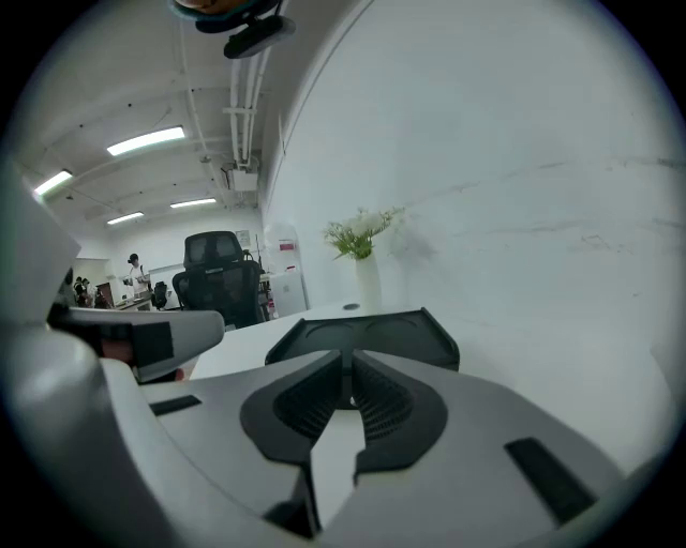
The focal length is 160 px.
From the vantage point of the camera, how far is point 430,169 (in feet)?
1.057

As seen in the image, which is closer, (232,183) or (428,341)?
(428,341)

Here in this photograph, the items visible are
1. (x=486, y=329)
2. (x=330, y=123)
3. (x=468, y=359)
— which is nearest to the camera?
(x=468, y=359)

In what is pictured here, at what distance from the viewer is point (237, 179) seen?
8.986 feet

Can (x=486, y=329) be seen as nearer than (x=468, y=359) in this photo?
No

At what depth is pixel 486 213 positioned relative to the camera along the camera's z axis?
0.245 metres

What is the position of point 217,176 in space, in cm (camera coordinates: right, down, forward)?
(-290.4, -214.9, 276.3)

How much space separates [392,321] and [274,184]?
8.348ft

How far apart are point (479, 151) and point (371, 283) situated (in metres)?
0.393

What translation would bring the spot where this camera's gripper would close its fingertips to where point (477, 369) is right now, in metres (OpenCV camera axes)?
(0.205, 0.096, 0.076)

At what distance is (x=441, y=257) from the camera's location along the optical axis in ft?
1.146

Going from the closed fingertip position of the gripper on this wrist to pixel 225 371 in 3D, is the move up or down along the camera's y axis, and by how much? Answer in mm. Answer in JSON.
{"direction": "down", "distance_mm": 151}

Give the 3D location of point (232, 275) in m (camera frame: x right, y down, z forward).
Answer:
(-0.628, 0.023, 0.786)

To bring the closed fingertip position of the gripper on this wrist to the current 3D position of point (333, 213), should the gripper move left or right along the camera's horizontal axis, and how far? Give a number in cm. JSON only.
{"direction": "left", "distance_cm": 5.3}

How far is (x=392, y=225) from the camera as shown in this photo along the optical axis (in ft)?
1.507

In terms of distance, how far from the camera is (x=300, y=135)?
0.995 m

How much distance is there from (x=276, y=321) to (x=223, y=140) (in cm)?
367.4

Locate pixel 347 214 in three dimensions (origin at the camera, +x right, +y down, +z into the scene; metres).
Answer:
(0.006, -0.238, 0.655)

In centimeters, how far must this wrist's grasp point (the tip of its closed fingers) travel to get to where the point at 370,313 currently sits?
36.2

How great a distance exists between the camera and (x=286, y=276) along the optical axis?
1.400 m

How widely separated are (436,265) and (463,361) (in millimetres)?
222

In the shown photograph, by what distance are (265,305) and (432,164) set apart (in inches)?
54.39

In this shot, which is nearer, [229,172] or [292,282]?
[292,282]

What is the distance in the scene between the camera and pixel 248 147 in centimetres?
186.2

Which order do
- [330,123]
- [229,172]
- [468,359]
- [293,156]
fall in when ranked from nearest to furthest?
[468,359], [330,123], [293,156], [229,172]

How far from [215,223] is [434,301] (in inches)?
216.96

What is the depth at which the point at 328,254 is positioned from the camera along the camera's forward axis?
2.931 ft
